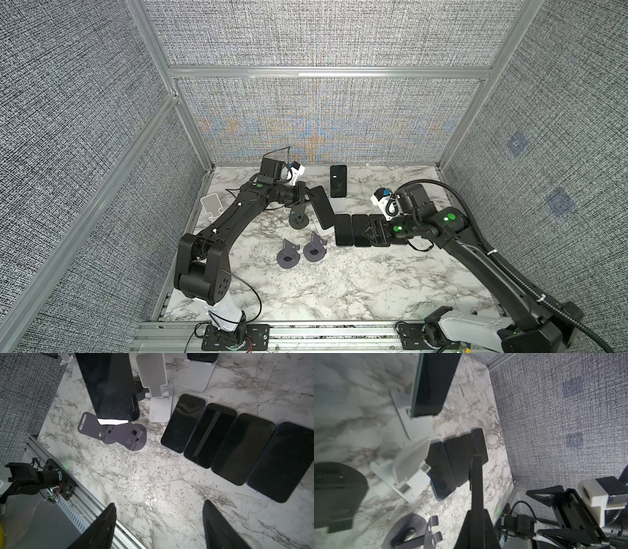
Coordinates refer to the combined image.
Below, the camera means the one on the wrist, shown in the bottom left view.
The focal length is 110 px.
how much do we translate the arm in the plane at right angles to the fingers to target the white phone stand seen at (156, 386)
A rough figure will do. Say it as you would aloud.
right by one centimetre, up by nine centimetres
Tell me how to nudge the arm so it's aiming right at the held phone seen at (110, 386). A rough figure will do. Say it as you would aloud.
left by six centimetres, up by nine centimetres
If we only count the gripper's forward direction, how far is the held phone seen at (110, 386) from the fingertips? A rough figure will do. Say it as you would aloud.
thirteen centimetres
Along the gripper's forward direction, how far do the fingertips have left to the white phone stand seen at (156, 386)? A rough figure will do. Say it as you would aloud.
twenty-four centimetres
